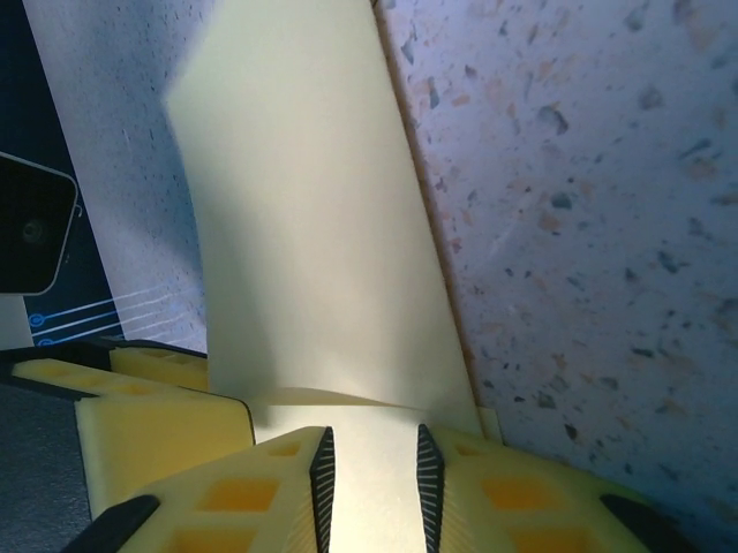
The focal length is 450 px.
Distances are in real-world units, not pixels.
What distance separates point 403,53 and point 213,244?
0.117 metres

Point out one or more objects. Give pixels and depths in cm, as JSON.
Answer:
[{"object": "yellow paper", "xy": [311, 230], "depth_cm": 11.1}]

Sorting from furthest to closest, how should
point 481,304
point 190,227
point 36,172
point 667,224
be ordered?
point 190,227, point 36,172, point 481,304, point 667,224

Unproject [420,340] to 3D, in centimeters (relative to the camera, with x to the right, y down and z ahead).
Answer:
(1.0, 1.2, 9.0)

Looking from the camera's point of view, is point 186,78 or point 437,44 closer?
point 437,44

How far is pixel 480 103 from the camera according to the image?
0.215 feet

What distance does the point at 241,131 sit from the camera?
0.131 m

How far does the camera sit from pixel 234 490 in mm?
67

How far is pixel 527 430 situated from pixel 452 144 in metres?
0.049

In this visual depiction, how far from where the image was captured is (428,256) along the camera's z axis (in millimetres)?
83

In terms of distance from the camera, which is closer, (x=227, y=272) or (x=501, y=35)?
(x=501, y=35)

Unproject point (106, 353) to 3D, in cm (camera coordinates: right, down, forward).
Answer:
(-9.0, 2.5, 15.3)

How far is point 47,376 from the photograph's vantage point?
11.9 centimetres

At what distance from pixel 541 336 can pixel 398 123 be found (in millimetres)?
44

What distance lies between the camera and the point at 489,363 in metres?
0.079

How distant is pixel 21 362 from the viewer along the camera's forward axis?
133 mm

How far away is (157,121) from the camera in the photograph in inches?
7.84

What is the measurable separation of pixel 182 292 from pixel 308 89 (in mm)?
183
